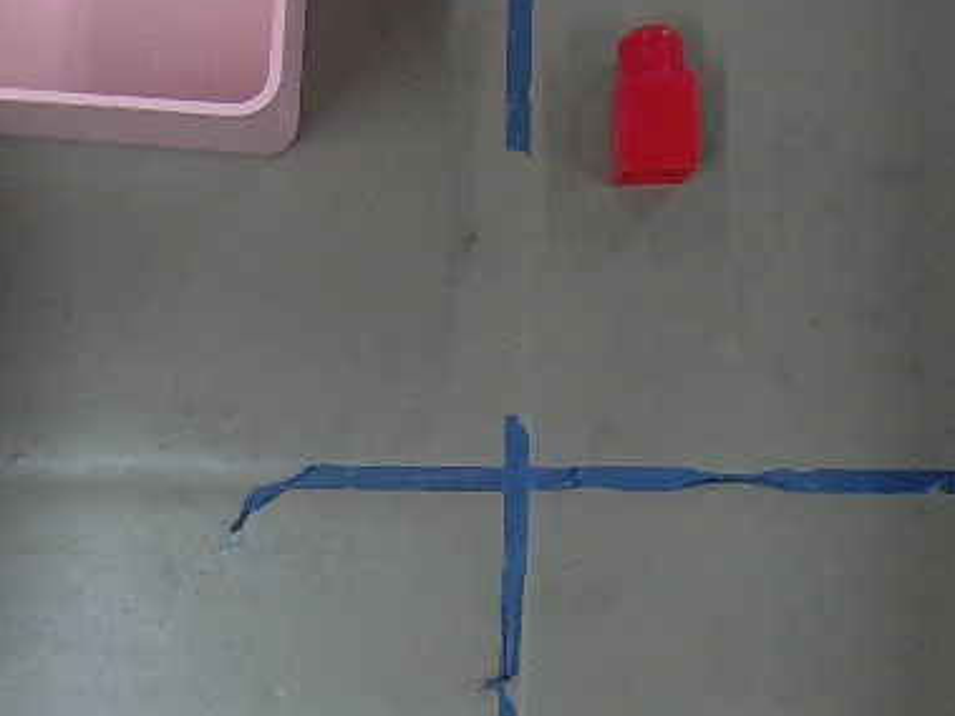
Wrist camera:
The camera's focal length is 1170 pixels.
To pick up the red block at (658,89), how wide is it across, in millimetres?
About 33 millimetres
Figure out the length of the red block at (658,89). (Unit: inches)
About 2.4 inches
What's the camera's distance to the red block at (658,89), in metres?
About 0.453 metres
